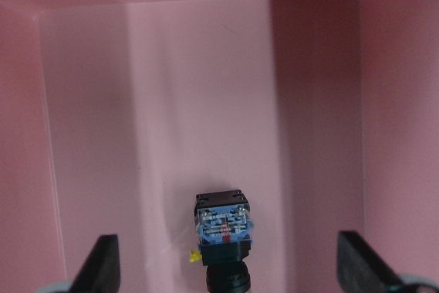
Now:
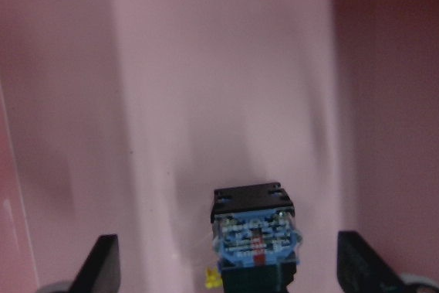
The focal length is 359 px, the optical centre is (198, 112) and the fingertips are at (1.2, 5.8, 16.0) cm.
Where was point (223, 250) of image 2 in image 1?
[202, 232]
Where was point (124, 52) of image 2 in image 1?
[137, 100]
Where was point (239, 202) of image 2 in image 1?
[213, 201]
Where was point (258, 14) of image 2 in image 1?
[227, 77]
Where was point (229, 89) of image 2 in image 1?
[207, 126]
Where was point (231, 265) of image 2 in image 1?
[207, 243]
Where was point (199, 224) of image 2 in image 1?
[185, 219]
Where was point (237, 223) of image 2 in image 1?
[212, 214]
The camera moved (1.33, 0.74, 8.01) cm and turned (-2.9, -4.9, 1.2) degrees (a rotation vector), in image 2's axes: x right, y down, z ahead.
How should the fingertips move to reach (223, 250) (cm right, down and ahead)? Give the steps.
Same point in image 1: (202, 232)
Lens distortion: small
Corrected for the turn = (202, 232) rotated by (2.9, 4.9, -1.2) degrees = (235, 212)
Parallax in y = 212 - 250 = -38 px
Pixels from centre = 212 - 112 = 100 px
Depth = (focal length * move down - pixels from centre * move ahead) / parallax = (359 * 0.74 - 100 * 8.01) / (-38) = (265.66 - 801) / (-38) = -535.34 / (-38) = 14.1 cm
Right of the camera = (x - centre x) * depth / focal length = (223 - 198) * 14.1 / 359 = 1.0 cm
Down from the camera = (y - centre y) * depth / focal length = (250 - 112) * 14.1 / 359 = 5.4 cm
From the fingertips = (right, down, depth) - fingertips = (1.0, 5.4, 14.1) - (1.2, 5.8, 16.0) = (-0.2, -0.4, -1.9) cm
Would closing now pinch that exact spot? yes
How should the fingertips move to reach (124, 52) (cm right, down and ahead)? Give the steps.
Same point in image 1: (137, 100)
Lens distortion: small
Corrected for the turn = (137, 100) rotated by (2.9, 4.9, -1.2) degrees = (168, 83)
Parallax in x = 168 - 124 = 44 px
Pixels from centre = 168 - 198 = -30 px
Depth = (focal length * move right - pixels from centre * move ahead) / parallax = (359 * 1.33 - (-30) * 8.01) / 44 = (477.47 - (-240.3)) / 44 = 717.77 / 44 = 16.3 cm
Right of the camera = (x - centre x) * depth / focal length = (124 - 198) * 16.3 / 359 = -3.4 cm
Down from the camera = (y - centre y) * depth / focal length = (52 - 112) * 16.3 / 359 = -2.7 cm
From the fingertips = (right, down, depth) - fingertips = (-3.4, -2.7, 16.3) - (1.2, 5.8, 16.0) = (-4.6, -8.5, 0.3) cm
Would closing now pinch that exact spot? no
